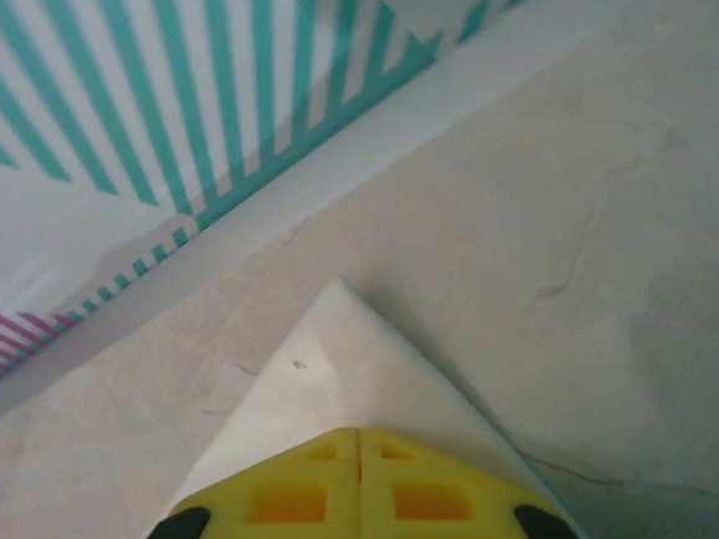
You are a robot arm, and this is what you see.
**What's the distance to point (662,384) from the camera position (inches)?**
About 2.8 in.

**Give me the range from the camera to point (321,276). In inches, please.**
About 4.3 in.

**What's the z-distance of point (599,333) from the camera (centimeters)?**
About 7.6 cm.

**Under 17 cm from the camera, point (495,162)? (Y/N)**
Y.

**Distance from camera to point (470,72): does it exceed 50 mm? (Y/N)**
Y.

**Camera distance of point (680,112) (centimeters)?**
About 7.4 cm.

